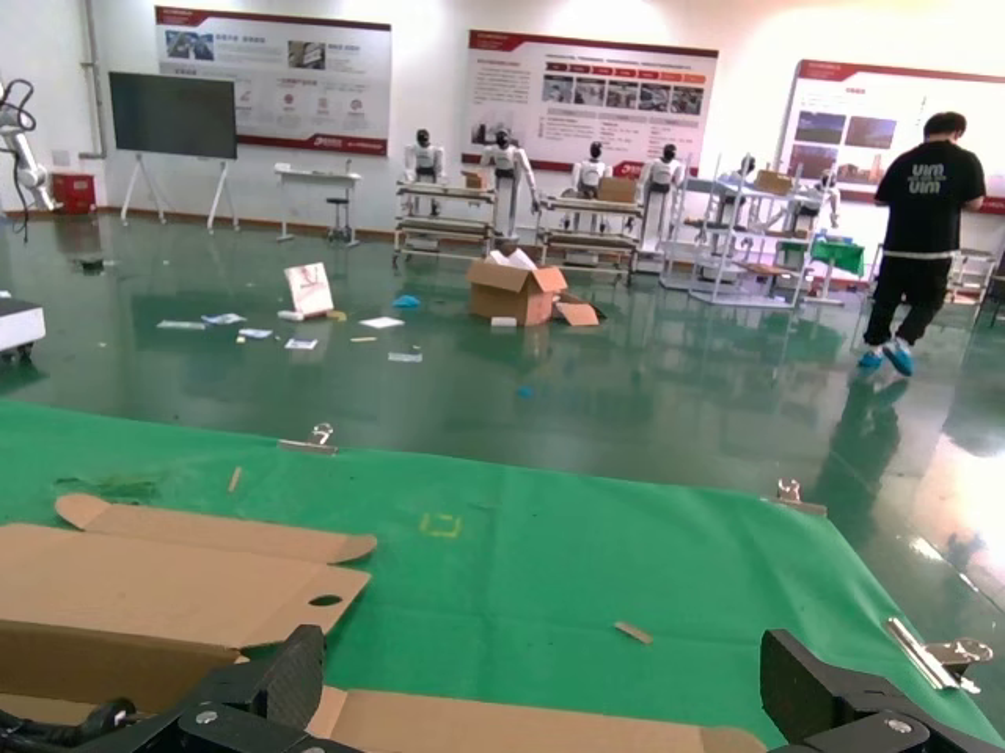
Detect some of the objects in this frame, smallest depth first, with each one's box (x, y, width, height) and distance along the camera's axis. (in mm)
- flattened cardboard box: [0, 496, 375, 216]; 430 mm
- metal binder clip: [886, 618, 108, 75]; 499 mm
- metal binder clip: [278, 422, 60, 33]; 812 mm
- small cardboard scrap: [284, 262, 49, 55]; 4028 mm
- wall poster: [779, 61, 226, 152]; 4875 mm
- humanoid robot: [636, 144, 49, 109]; 5262 mm
- wall poster: [463, 30, 255, 147]; 5520 mm
- wall poster: [155, 6, 236, 149]; 5814 mm
- humanoid robot: [481, 129, 58, 109]; 5845 mm
- black display screen: [110, 72, 127, 86]; 5913 mm
- humanoid robot: [405, 129, 41, 87]; 5915 mm
- red box: [52, 174, 44, 41]; 5967 mm
- white desk: [275, 163, 88, 83]; 6166 mm
- black stool: [327, 198, 25, 45]; 6344 mm

